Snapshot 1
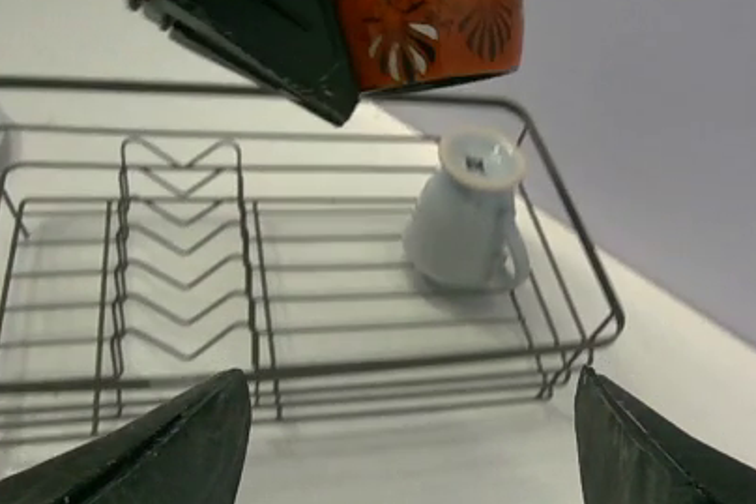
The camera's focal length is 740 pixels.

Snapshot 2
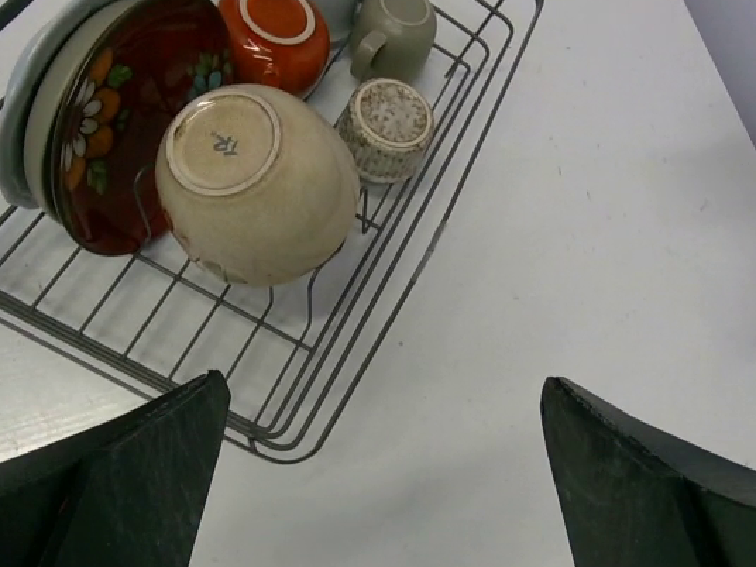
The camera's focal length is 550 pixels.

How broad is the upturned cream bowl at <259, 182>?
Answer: 10.7 centimeters
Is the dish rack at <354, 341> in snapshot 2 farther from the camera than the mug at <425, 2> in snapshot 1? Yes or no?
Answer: yes
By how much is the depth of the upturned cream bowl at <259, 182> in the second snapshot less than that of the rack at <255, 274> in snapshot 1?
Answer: 29.4 centimeters
